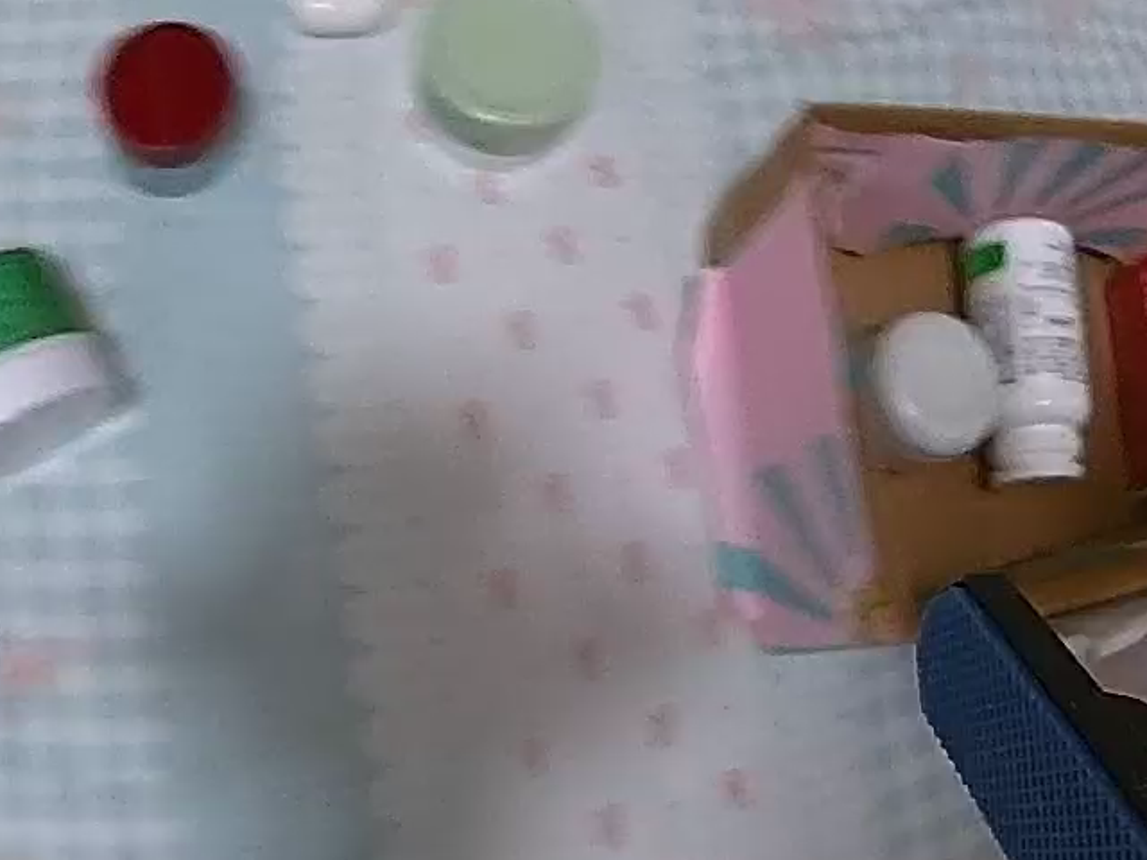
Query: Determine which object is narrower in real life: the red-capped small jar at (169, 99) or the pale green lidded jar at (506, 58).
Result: The red-capped small jar.
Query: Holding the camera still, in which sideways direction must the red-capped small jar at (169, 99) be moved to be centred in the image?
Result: Right.
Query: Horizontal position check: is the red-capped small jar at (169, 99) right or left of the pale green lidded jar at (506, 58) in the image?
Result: Left.
